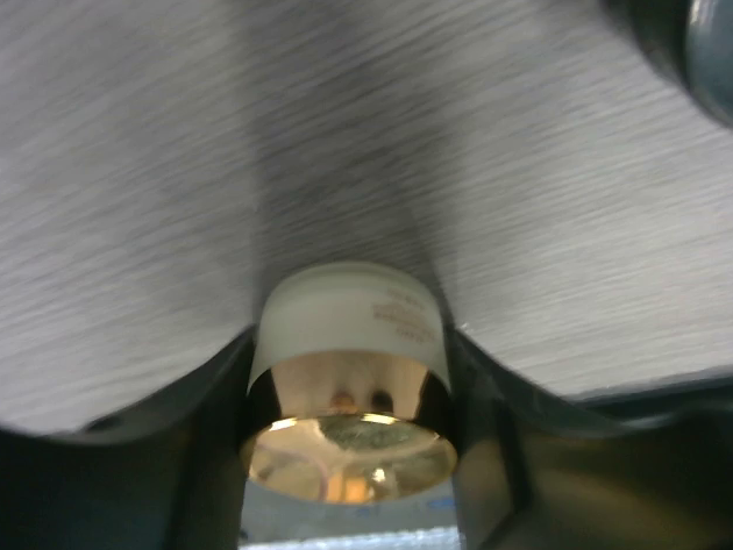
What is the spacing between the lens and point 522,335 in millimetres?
151

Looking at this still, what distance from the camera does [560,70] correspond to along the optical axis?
9.0 cm

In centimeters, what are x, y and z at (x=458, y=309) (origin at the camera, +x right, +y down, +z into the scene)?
(2.9, 1.1, 14.2)

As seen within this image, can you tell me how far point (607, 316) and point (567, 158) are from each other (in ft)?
0.21

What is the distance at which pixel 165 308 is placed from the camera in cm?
14.6

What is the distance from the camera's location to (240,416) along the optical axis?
0.358ft

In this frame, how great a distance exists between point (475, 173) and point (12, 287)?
0.468ft

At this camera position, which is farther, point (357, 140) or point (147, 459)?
point (357, 140)

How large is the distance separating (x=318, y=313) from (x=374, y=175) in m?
0.04

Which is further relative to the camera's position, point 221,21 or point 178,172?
point 178,172

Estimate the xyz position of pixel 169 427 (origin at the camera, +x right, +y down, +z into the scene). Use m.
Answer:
(-0.031, 0.024, 0.071)

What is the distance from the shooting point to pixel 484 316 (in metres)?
0.14

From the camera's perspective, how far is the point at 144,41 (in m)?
0.09

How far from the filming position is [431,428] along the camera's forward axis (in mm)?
101

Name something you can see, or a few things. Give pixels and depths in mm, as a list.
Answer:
- gold jar (347, 383): 101 mm

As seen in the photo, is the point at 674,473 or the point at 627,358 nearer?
the point at 674,473

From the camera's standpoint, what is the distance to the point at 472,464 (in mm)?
103

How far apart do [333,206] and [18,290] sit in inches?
4.19
